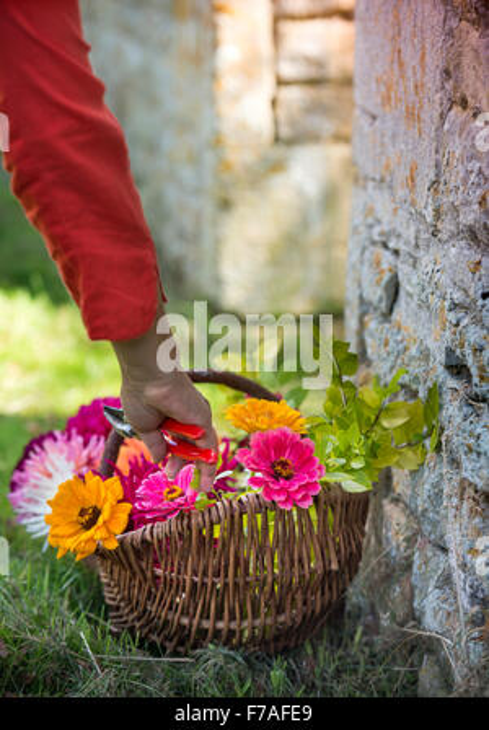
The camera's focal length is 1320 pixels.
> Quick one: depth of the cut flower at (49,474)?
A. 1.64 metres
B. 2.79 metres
A.
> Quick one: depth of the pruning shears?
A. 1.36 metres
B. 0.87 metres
A.
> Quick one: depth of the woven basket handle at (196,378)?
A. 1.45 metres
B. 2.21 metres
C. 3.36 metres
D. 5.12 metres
A.
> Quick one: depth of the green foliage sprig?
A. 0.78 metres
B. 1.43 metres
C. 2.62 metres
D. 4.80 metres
B.
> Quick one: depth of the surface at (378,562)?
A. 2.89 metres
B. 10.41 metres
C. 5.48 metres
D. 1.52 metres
D.
